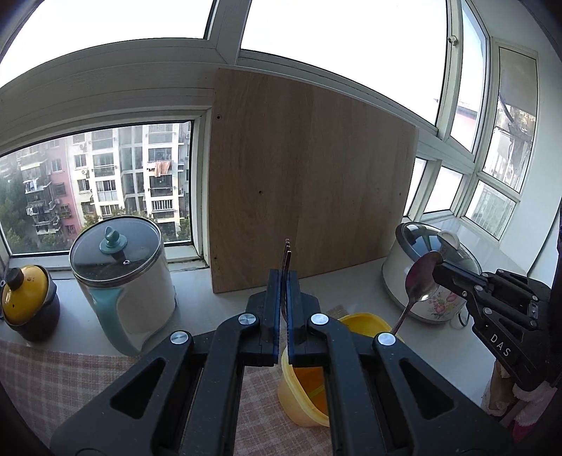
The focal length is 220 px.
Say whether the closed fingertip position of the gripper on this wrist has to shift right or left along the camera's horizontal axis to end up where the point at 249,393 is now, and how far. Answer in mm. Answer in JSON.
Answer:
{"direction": "left", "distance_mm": 46}

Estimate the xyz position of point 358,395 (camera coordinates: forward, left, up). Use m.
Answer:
(0.042, -0.021, -0.047)

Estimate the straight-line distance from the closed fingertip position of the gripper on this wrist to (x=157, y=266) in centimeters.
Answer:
22.4

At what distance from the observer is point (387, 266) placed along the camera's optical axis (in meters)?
0.475

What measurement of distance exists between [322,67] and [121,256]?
55.4 centimetres

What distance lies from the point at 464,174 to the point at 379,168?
3.933 ft

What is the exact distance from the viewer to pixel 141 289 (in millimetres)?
236

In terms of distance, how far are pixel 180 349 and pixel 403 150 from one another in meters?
0.605

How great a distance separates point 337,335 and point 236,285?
376mm

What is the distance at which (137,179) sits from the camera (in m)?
0.368

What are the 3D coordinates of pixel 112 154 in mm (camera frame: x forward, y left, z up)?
(314, 332, 133)

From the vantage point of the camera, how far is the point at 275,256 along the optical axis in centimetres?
43.2

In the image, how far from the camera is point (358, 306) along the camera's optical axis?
1.423ft

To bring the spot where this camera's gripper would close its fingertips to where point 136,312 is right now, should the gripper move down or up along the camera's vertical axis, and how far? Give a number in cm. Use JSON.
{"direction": "down", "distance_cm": 9.0}

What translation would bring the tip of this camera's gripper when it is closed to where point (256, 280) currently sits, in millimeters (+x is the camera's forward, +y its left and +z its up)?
(304, 53, -87)

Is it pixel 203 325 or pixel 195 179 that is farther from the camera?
pixel 195 179

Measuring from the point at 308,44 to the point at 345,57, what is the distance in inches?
4.44

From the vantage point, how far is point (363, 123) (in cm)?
40.2

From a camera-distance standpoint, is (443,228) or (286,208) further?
(443,228)

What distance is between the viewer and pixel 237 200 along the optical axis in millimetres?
354

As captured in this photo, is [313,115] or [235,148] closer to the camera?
[235,148]

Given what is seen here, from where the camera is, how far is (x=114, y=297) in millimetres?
191

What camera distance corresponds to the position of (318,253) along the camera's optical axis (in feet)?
1.580

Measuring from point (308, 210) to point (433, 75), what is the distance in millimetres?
816

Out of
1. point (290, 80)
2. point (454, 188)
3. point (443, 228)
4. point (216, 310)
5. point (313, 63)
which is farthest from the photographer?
point (454, 188)

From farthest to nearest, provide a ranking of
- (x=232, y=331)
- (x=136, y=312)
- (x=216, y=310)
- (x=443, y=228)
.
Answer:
(x=443, y=228)
(x=216, y=310)
(x=136, y=312)
(x=232, y=331)

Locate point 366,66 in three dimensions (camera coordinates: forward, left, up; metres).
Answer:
(0.451, -0.235, 0.433)
